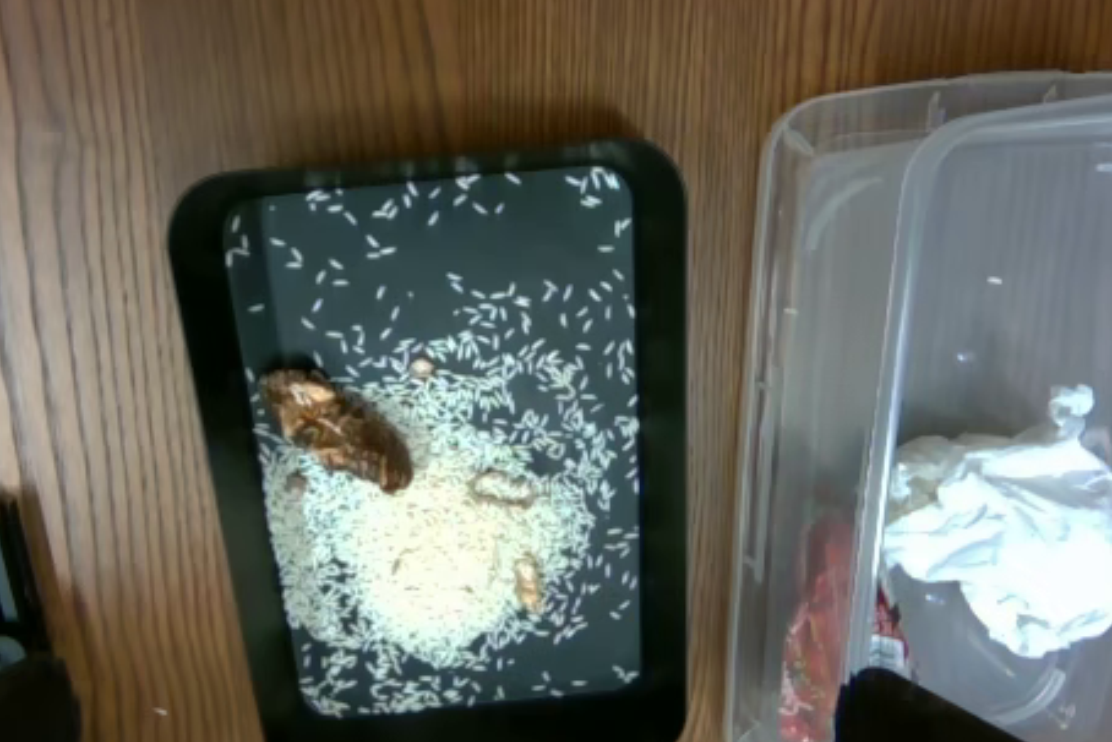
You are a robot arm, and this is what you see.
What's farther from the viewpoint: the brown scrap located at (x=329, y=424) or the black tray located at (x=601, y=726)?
The black tray.

